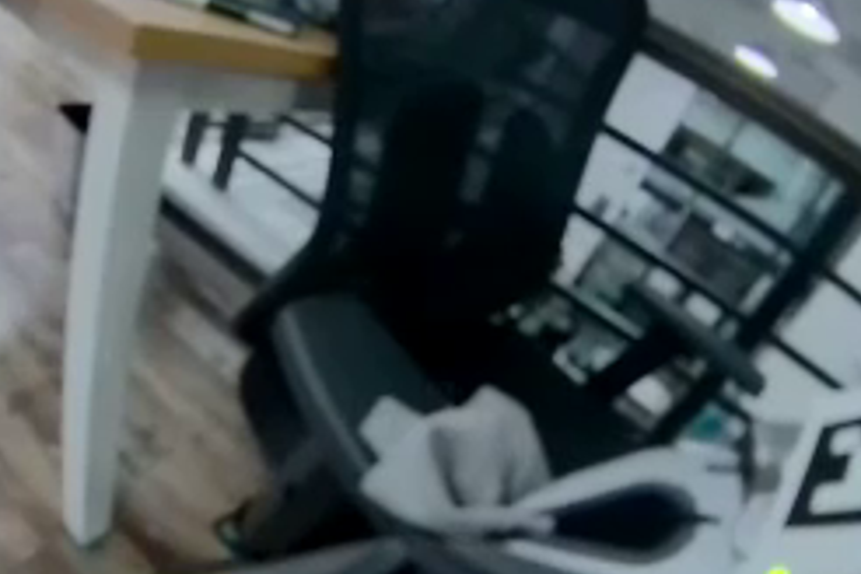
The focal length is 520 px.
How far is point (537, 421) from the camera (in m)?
0.670
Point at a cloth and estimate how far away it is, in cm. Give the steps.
Location: (456, 467)
Endpoints: (367, 470), (545, 459)
Apparent size = sqrt((545 - 367)^2 + (470 - 459)^2) = 178 px
Real size ≈ 9.0 cm
Depth = focal length * real size / apparent size = 520 * 9.0 / 178 = 26.3 cm
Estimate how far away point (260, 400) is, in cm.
53.9
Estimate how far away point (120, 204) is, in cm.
40.1
